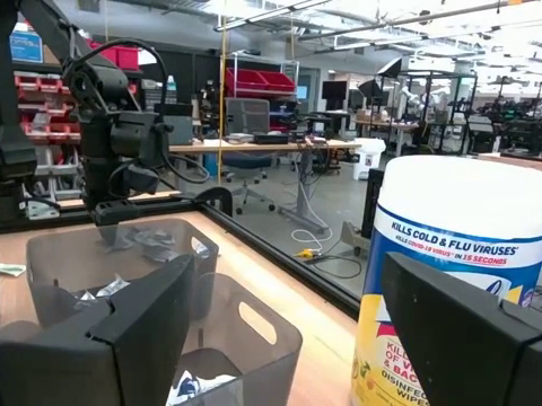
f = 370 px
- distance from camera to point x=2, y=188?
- The depth is 600 millimeters.
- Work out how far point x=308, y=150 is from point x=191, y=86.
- It comes to 1977 millimeters.
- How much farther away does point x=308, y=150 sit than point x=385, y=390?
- Point x=308, y=150 is 2503 millimeters farther back.
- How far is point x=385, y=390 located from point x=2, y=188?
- Just about 660 millimeters.
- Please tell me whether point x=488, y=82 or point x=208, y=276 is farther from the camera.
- Point x=488, y=82 is the farther one.
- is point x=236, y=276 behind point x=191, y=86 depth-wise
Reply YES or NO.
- NO
